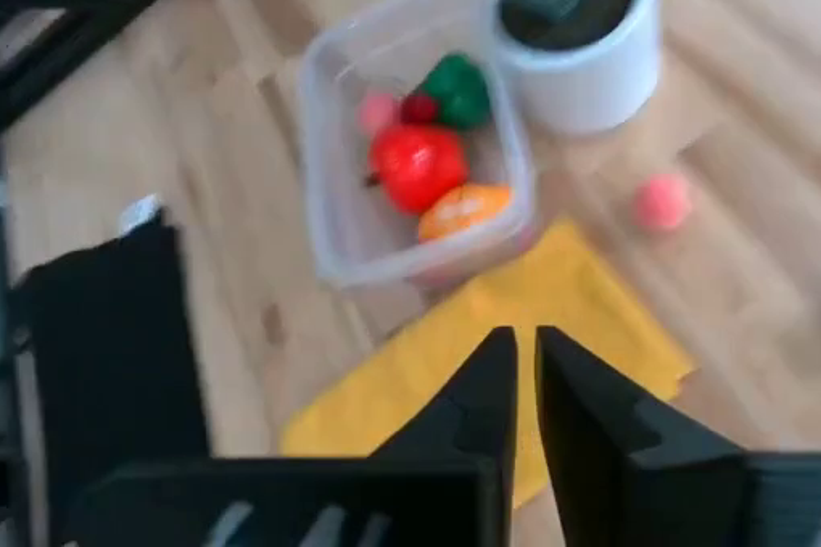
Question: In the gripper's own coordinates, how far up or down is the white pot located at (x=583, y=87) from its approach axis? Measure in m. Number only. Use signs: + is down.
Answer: -0.043

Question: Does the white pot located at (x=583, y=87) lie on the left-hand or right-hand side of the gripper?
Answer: right

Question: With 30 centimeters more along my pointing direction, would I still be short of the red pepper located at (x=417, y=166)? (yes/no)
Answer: No.

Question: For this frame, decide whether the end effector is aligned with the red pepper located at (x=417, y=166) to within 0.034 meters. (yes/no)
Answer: No.

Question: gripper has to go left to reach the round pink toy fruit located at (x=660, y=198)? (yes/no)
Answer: No.

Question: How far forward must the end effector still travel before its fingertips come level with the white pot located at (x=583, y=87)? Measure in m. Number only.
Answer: 0.210

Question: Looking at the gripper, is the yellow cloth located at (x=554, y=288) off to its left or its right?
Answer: right

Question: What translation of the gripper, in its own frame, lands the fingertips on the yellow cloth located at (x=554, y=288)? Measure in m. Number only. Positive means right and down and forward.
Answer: (0.031, 0.066, 0.180)

